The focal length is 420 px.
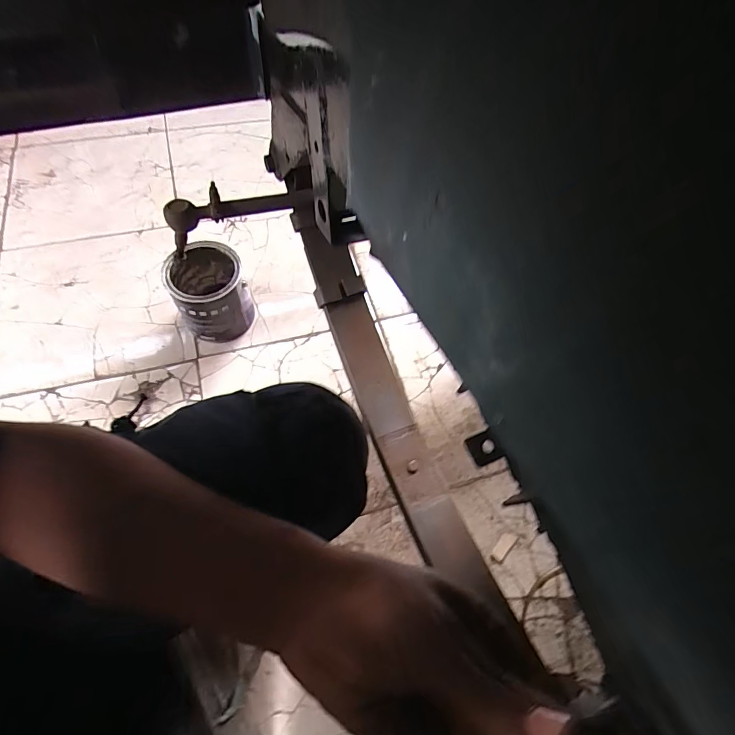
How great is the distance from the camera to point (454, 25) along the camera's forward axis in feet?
0.325

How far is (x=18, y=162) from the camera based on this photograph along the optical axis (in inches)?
40.49

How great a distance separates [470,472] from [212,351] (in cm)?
58.7

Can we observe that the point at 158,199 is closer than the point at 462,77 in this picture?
No

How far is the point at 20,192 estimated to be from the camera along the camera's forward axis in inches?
38.97

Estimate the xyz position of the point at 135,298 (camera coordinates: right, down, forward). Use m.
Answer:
(-0.513, -0.152, 0.928)

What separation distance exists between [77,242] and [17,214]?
17.5cm

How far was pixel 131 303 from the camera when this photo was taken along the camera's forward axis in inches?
36.27

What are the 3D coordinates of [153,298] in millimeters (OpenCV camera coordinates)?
(-474, -152, 933)

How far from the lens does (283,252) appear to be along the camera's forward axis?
3.305 feet

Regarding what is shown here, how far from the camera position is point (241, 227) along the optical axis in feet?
3.398

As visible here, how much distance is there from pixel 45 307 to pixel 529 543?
1.071 m

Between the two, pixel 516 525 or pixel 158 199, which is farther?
pixel 158 199

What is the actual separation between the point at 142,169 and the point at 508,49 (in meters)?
1.176

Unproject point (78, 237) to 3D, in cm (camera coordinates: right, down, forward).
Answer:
(-66.4, -29.8, 96.6)

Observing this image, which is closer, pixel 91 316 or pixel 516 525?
pixel 516 525

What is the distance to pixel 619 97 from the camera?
7.81 inches

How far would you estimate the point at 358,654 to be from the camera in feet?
0.601

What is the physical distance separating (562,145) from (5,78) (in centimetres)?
58.8

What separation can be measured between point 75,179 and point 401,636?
1281mm

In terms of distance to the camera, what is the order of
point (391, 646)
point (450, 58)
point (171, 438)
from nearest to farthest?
point (450, 58) → point (391, 646) → point (171, 438)

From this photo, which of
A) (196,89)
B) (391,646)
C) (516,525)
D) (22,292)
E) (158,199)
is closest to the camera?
(391,646)

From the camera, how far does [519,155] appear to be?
21.0 centimetres
